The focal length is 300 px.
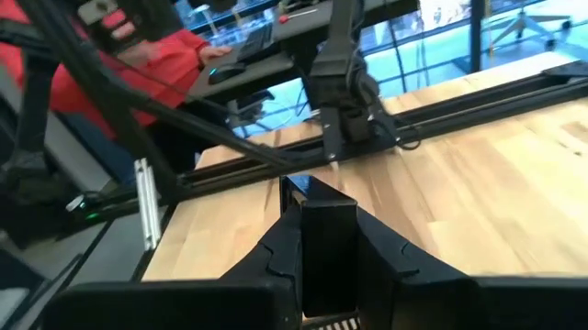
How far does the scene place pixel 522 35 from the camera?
249.8cm

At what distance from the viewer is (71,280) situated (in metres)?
1.751

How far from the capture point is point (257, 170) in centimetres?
53.1

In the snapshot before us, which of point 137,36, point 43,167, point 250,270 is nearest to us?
point 250,270

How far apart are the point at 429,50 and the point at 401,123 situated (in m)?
2.644

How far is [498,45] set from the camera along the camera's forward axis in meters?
2.476

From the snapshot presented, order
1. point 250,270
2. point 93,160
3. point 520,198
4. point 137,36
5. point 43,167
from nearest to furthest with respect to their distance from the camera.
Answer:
point 250,270, point 137,36, point 520,198, point 43,167, point 93,160

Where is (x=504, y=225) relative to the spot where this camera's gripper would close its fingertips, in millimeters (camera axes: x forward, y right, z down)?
(208, 209, 47)

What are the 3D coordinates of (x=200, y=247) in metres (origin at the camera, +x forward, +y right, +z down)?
(0.439, -0.147, 0.123)

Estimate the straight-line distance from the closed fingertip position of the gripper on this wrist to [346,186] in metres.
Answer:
0.343

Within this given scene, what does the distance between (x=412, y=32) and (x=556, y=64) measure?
2794mm

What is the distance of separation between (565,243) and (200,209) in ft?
1.591

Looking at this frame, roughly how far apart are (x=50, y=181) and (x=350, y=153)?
548mm

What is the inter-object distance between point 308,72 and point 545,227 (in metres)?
0.709

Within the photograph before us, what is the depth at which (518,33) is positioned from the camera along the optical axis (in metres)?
2.516

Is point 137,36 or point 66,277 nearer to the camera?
point 137,36

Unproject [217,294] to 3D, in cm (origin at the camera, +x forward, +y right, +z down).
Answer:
(3.5, -1.0, 1.5)

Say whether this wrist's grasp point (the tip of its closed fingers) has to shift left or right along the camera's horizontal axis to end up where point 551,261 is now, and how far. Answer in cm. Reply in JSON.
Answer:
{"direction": "right", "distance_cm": 22.4}

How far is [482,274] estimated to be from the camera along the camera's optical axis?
285 millimetres

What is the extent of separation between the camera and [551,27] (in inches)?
96.31

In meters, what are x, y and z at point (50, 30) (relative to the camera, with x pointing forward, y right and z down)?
(0.383, -0.325, -0.175)

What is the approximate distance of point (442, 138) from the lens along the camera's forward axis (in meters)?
0.466

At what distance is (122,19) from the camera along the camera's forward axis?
19.6 cm

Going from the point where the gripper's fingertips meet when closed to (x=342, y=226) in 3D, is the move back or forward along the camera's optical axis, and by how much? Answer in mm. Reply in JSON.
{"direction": "back", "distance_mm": 25}

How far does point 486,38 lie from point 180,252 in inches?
113.79

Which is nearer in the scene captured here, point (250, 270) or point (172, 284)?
point (172, 284)

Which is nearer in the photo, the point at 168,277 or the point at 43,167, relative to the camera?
the point at 168,277
